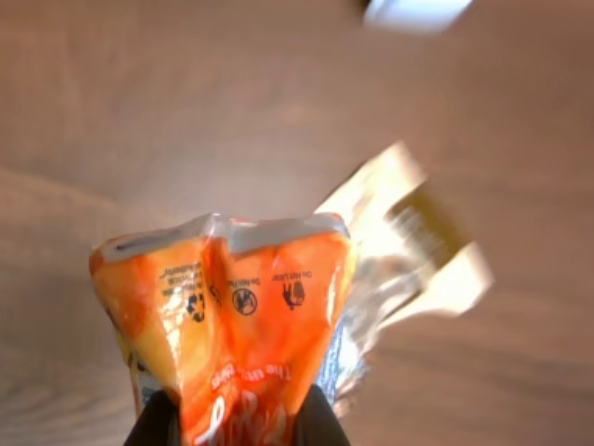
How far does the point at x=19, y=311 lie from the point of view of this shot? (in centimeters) around 37.2 centimeters
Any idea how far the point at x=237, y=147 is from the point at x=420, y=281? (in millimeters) around 207 millimeters
